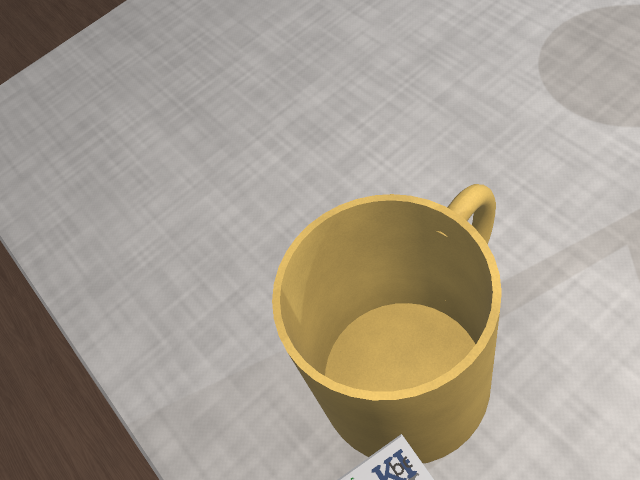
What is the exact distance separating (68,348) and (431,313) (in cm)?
129.4

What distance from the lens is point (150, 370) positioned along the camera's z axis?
0.346 metres

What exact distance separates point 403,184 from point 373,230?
11.1cm

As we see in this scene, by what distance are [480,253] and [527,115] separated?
0.180 meters

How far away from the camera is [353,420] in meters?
0.247

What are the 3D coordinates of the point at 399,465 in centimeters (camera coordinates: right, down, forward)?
(2.6, 7.3, 20.8)

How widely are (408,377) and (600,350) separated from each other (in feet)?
0.302

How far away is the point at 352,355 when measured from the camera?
325mm

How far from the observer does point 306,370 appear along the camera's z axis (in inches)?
8.84

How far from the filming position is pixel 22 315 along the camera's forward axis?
59.64 inches

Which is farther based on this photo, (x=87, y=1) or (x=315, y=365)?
(x=87, y=1)

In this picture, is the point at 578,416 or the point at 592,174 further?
the point at 592,174

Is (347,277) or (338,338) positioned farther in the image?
(338,338)

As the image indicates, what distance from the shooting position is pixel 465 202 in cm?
26.2

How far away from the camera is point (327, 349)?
32.2 cm

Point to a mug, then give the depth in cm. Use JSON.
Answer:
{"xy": [395, 318], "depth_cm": 33.1}

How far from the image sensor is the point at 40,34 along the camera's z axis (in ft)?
6.798

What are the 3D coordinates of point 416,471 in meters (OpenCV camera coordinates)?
(0.031, 0.074, 0.206)
